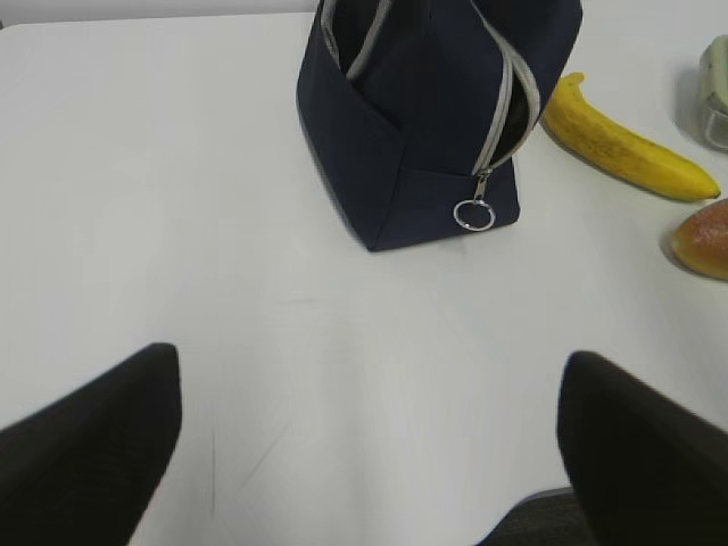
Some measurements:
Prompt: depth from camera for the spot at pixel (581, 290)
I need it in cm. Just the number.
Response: 37.4

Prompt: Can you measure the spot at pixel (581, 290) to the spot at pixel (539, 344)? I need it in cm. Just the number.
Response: 5.5

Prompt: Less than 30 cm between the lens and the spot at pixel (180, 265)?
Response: no

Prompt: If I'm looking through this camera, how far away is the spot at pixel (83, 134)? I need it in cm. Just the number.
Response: 43.9

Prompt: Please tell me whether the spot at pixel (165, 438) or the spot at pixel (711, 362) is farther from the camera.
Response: spot at pixel (711, 362)

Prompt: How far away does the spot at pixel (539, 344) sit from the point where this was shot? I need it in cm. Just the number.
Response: 34.8

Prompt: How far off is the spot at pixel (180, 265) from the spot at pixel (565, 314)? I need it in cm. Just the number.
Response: 25.3

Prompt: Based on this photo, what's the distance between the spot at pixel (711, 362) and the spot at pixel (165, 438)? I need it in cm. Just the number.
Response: 34.4

